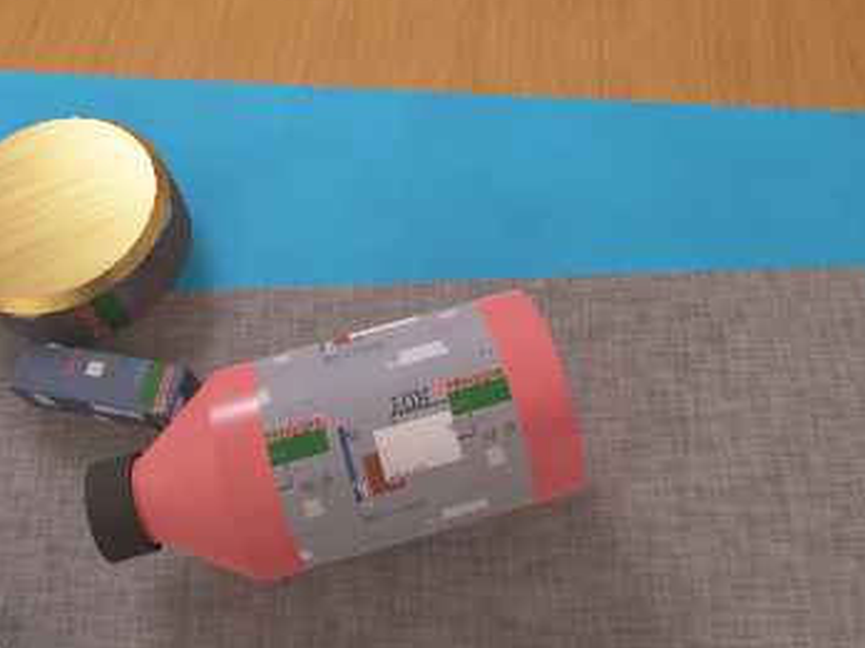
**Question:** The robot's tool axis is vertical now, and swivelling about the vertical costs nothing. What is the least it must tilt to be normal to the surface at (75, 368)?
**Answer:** 0°.

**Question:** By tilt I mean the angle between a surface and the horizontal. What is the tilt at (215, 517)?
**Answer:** 49°.

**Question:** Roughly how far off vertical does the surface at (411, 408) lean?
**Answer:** 81°.

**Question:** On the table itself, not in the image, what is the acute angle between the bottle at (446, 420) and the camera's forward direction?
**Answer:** 78°.

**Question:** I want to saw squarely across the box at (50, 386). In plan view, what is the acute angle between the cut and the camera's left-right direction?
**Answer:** 75°.

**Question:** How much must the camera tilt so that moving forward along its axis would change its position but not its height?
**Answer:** 65°.

